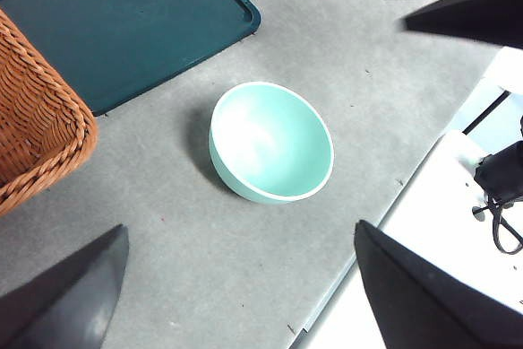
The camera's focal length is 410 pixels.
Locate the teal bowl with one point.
column 272, row 142

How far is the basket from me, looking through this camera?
12.9 in

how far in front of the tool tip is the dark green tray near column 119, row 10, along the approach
13.8 in

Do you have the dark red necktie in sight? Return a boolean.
False

